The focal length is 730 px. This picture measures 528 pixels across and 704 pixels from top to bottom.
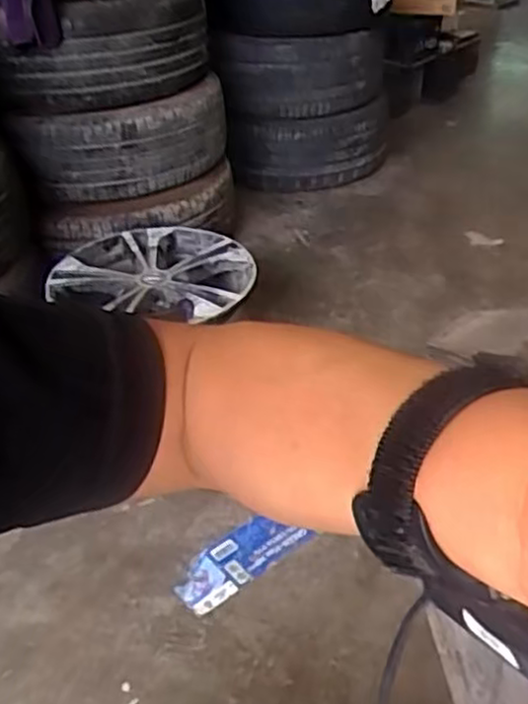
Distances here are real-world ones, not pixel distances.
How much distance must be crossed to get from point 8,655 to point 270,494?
0.936 m

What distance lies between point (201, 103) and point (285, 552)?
3.660 ft

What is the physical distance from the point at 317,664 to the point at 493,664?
789 millimetres

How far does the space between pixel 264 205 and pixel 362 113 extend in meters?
0.407

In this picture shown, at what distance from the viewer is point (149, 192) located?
1.743 metres

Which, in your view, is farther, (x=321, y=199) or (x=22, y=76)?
(x=321, y=199)

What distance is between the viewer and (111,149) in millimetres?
1664

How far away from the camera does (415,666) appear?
0.998m

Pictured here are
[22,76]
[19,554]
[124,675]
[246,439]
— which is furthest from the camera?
[22,76]

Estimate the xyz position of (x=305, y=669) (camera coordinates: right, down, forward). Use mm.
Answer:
(59, 441, 1009)

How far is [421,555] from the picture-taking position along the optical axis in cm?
21.7

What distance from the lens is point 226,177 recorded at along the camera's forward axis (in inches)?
75.88

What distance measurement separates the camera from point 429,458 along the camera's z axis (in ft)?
0.688

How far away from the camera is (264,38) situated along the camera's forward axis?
1987 millimetres

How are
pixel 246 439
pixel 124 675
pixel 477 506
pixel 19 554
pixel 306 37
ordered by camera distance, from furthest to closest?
1. pixel 306 37
2. pixel 19 554
3. pixel 124 675
4. pixel 246 439
5. pixel 477 506

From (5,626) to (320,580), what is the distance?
467 mm

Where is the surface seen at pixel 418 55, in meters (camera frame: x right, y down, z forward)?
(0.583, -1.113, 2.686)

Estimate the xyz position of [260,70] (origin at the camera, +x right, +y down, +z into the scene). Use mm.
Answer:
(-9, -789, 2039)

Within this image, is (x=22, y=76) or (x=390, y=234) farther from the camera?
(x=390, y=234)

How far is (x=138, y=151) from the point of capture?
169.3cm

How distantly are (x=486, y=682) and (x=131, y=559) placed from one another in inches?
38.32

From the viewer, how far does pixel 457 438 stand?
0.208m
